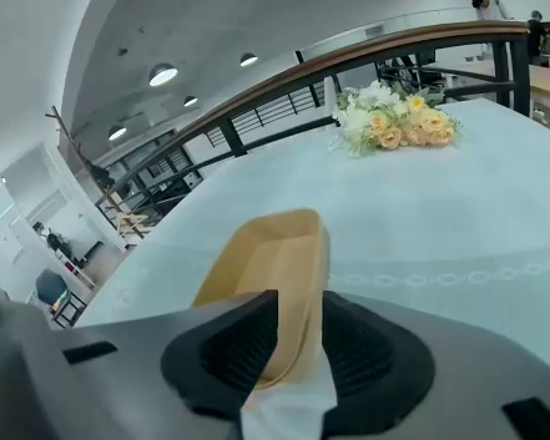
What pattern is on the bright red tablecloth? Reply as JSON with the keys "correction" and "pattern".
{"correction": "The tablecloth is pale blue, not bright red.", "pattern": "a chain-like line of pale loops"}
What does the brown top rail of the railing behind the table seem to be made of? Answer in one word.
Wood
Depth of the shallow tan rectangular container at 270,252 from the viewer?
Approximately 203 mm.
I want to know how far the spot at 236,176 is from the camera.
580 mm or so.
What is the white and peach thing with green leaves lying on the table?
A bouquet of flowers
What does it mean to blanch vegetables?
Boil briefly, then cool in ice water
